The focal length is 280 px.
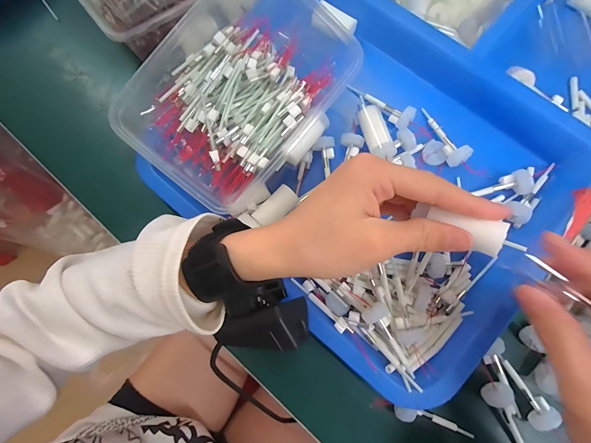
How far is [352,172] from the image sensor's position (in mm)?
157

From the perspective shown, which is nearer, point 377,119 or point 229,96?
point 229,96

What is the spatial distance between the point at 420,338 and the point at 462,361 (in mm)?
34

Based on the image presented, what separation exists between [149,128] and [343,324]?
0.692 feet

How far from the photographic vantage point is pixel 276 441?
0.391 m

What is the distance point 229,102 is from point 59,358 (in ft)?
0.727

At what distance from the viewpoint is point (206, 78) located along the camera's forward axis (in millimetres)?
220

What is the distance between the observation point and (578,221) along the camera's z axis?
0.213m

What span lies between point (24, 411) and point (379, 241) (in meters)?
0.242

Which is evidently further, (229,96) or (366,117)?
(366,117)

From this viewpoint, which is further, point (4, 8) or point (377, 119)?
point (4, 8)

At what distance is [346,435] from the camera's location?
0.251m

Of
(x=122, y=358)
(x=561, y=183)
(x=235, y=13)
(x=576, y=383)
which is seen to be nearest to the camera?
(x=576, y=383)

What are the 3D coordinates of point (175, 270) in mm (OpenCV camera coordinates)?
(-73, 30, 172)

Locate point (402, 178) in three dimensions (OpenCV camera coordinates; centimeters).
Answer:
(5.8, -2.4, 15.5)

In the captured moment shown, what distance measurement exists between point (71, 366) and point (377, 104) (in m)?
0.316

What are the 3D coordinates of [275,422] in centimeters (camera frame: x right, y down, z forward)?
(-2.9, 28.6, 40.3)

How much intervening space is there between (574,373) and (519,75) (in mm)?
224

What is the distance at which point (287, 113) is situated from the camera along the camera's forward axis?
0.224 metres

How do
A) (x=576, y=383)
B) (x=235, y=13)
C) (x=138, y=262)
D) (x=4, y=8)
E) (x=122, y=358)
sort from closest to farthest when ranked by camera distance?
(x=576, y=383) → (x=138, y=262) → (x=235, y=13) → (x=4, y=8) → (x=122, y=358)

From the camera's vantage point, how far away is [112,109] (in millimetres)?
200

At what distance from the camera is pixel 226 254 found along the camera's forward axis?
0.171 m

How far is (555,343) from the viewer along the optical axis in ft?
0.478
